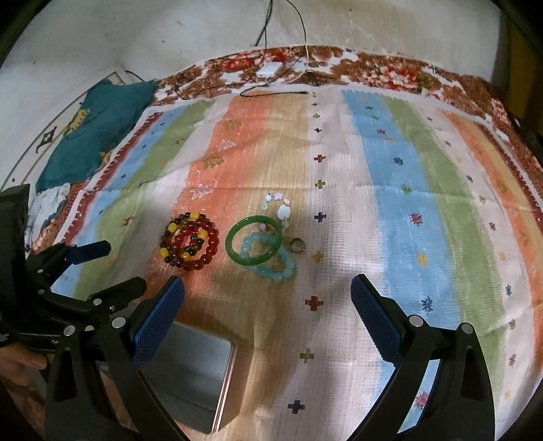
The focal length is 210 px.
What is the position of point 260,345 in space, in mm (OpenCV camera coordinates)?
(-11, 128, 191)

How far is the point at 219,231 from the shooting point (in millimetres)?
283

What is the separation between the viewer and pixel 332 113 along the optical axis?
0.426 metres

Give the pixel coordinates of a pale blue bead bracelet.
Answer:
(277, 266)

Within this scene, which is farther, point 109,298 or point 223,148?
point 223,148

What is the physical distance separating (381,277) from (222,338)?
7.18 inches

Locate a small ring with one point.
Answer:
(297,244)

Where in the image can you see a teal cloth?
(91,135)

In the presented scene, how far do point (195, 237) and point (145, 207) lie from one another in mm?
142

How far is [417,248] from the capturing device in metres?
0.220

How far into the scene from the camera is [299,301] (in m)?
0.212

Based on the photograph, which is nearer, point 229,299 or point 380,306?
point 380,306

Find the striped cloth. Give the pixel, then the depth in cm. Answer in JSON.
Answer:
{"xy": [390, 189], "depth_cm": 27.4}

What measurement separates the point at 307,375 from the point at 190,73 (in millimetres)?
1099

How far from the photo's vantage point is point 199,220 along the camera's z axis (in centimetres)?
29.1

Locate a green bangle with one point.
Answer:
[254,241]

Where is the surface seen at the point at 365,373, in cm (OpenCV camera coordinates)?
(9.4, 15.1, 15.1)

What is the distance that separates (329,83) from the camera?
1.764 ft

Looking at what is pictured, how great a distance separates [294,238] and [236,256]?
76mm

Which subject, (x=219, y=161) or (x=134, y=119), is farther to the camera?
(x=134, y=119)

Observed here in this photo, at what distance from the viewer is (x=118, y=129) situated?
54.0 cm

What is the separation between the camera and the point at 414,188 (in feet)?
0.884

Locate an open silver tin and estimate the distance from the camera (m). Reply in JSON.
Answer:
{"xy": [190, 373], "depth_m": 0.124}
